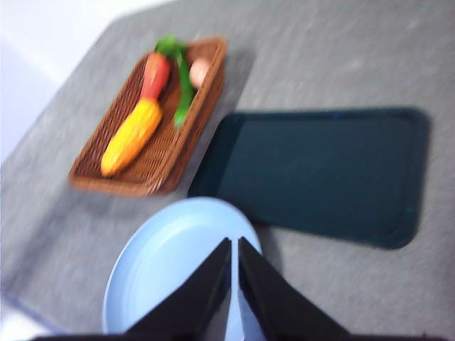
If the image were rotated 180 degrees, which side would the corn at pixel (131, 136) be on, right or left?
right
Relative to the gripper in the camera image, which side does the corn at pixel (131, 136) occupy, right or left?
left
